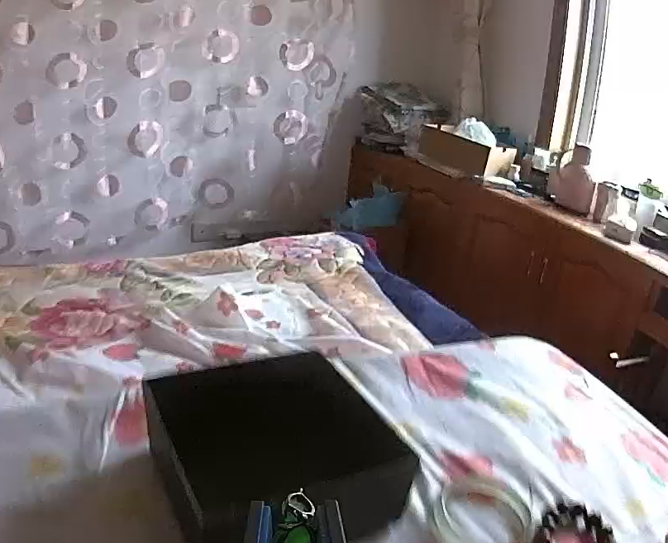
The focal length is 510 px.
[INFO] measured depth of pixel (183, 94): 1.91 m
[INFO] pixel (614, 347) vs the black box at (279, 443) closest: The black box at (279, 443)
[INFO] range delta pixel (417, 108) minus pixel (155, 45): 0.43 m
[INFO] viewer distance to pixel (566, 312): 1.48 m
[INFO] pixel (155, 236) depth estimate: 2.06 m
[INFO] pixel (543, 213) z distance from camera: 1.56 m
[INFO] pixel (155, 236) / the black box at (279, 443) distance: 1.95 m
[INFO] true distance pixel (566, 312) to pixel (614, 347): 0.20 m
